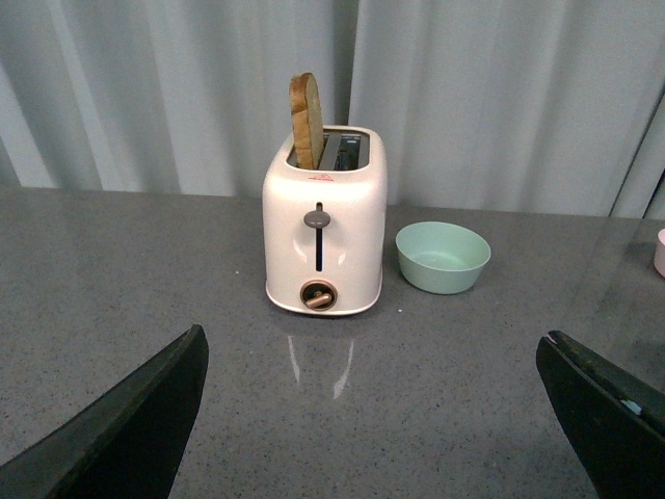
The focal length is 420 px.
Tell me the distance from the viewpoint to the spot at <229, 181>. Use cm. Leave out the unit. Answer: 75
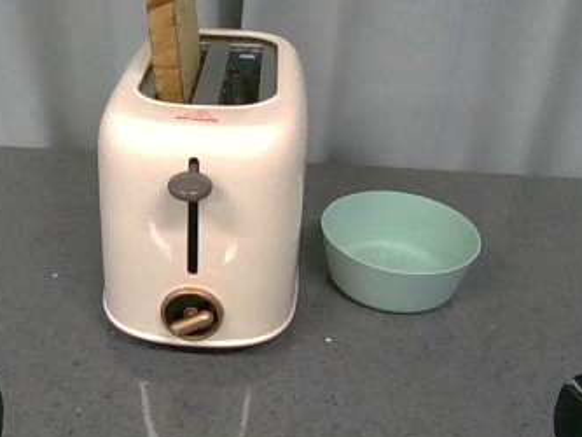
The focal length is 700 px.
Tell me the distance from the viewpoint to the spot at <28, 359>. Use cm. Leave out the unit. Answer: 45
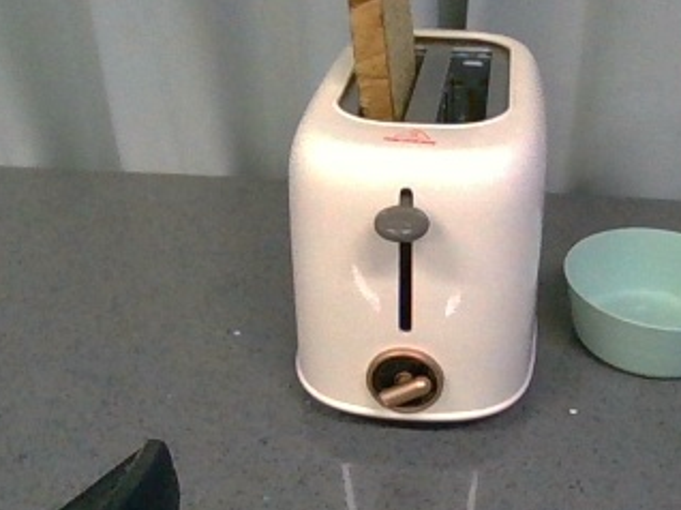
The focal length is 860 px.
Tell me the distance from the viewpoint to the spot at <532, 496>. Use cm. Leave out the unit. Answer: 42
